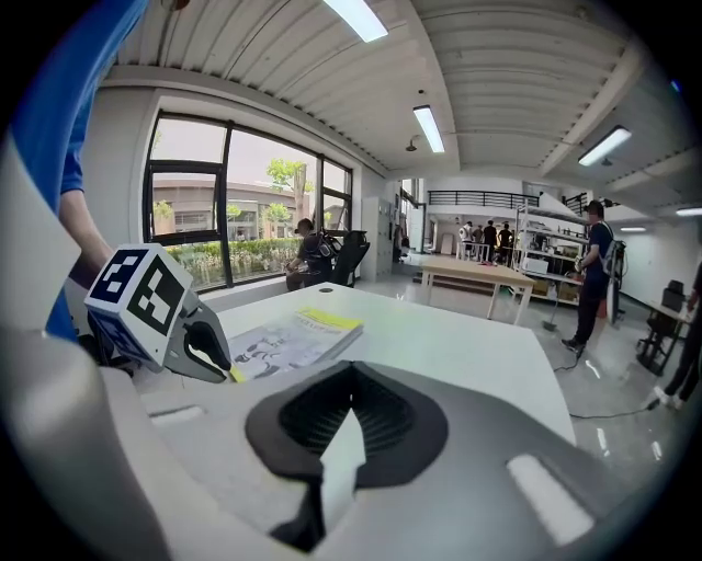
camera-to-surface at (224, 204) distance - 1.62 m.
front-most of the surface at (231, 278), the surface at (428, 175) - The surface at (231, 278).
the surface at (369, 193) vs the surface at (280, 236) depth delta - 1.14 m.
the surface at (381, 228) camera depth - 3.46 m.
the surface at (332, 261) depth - 2.08 m.
